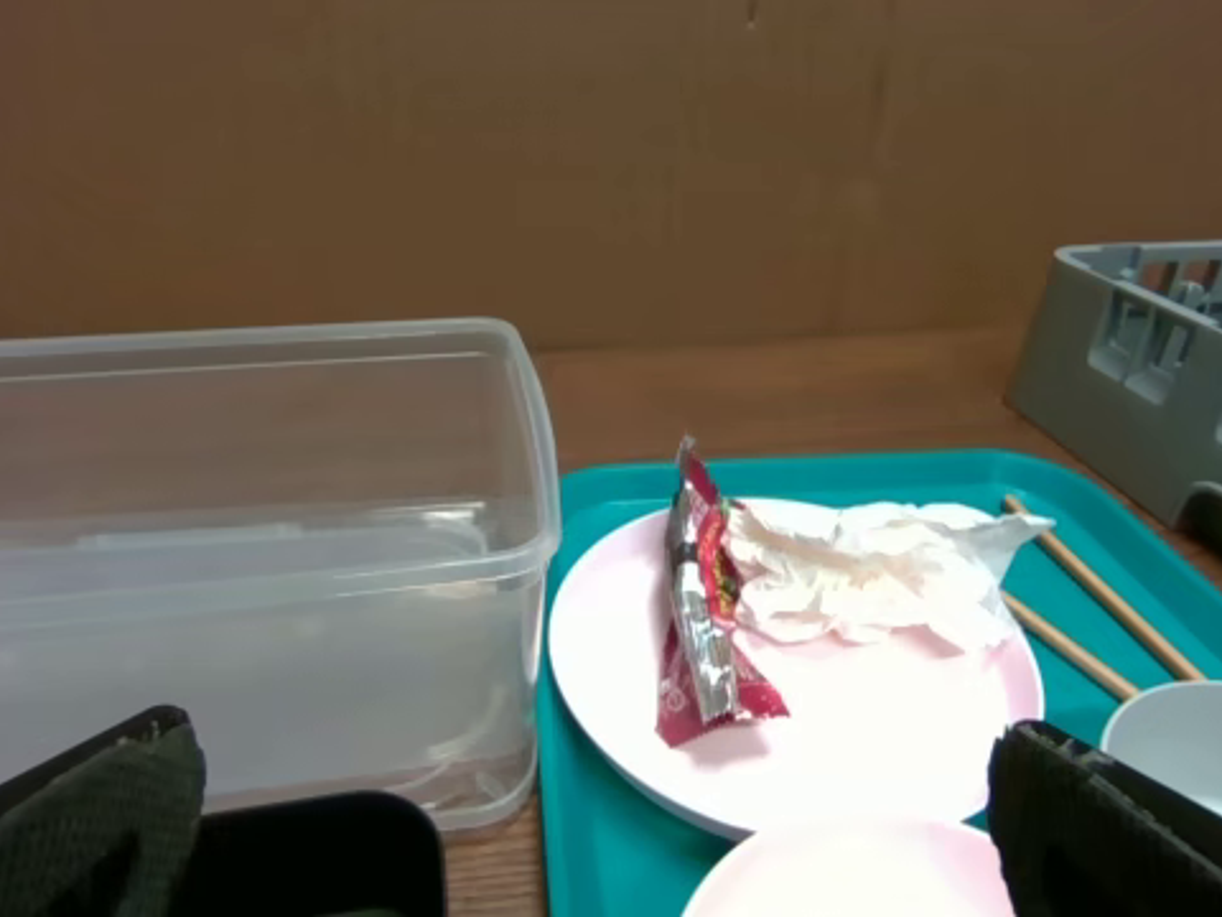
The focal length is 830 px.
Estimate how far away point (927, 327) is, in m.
0.67
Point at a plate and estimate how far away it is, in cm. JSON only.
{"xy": [907, 704], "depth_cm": 31.9}
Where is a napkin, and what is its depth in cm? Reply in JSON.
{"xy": [861, 571], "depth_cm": 34.7}
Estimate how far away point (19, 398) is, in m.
0.36
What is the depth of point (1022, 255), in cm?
65.4
